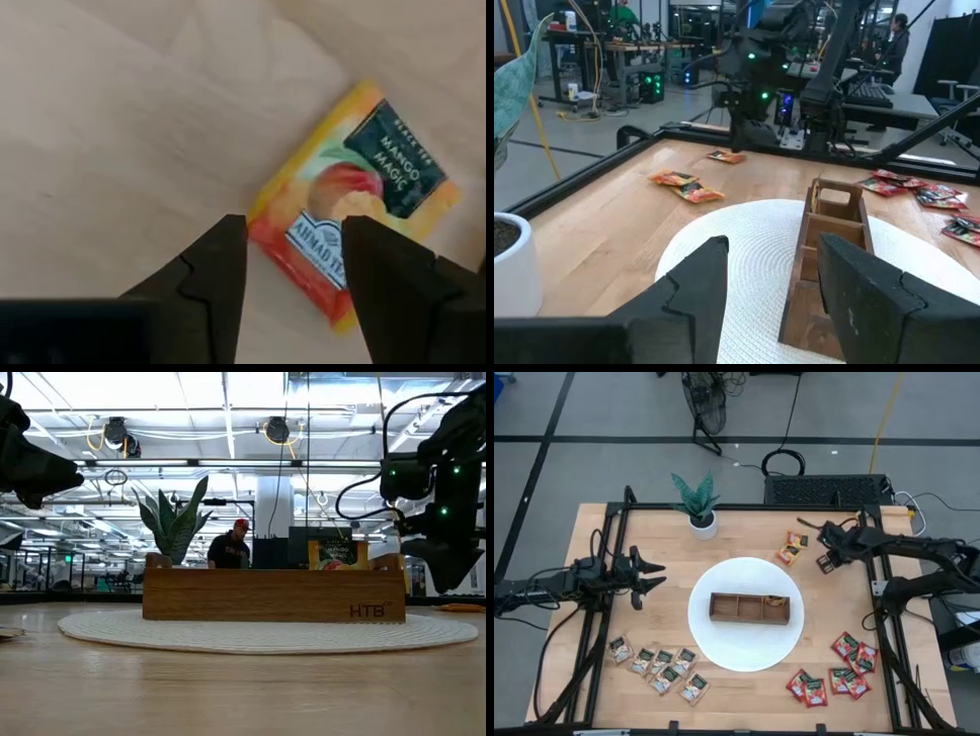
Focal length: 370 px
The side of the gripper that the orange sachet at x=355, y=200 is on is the right.
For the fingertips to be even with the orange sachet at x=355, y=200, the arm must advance 0.8 in.
